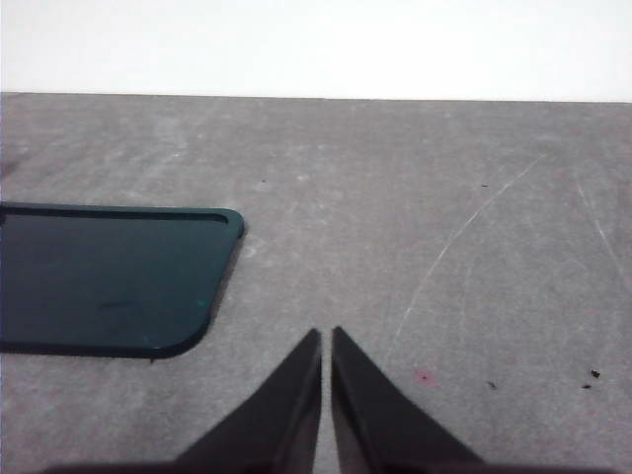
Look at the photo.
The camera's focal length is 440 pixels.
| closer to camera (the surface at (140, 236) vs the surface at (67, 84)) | the surface at (140, 236) |
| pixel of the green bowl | not in view |
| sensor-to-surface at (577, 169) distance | 48.1 centimetres |
